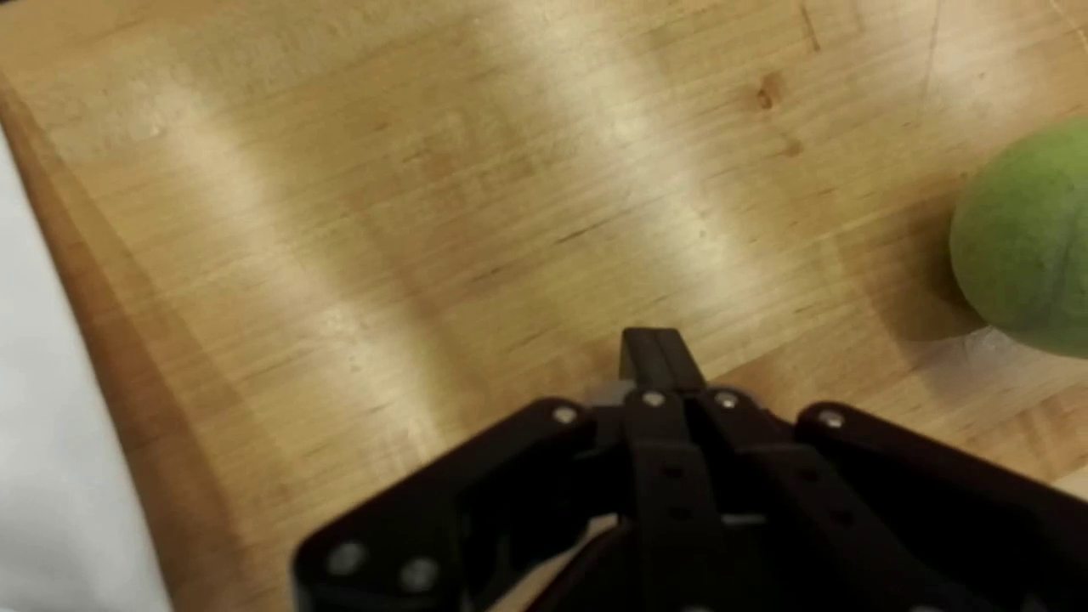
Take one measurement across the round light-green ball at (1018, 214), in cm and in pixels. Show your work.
Physical span ~ 5.5 cm
Opposite edges: (1018, 140), (1018, 341)
Span in pixels = 341 - 140 = 201 px
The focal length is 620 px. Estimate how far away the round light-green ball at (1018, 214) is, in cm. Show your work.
Distance from the camera = focal length * physical span / span in pixels = 620 * 5.5 / 201 = 17.0 cm
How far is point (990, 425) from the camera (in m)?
0.203
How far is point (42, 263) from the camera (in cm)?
16.7
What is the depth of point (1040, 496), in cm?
9.9
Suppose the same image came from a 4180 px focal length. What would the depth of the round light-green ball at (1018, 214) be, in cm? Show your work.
Distance from the camera = focal length * physical span / span in pixels = 4180 * 5.5 / 201 = 114.4 cm
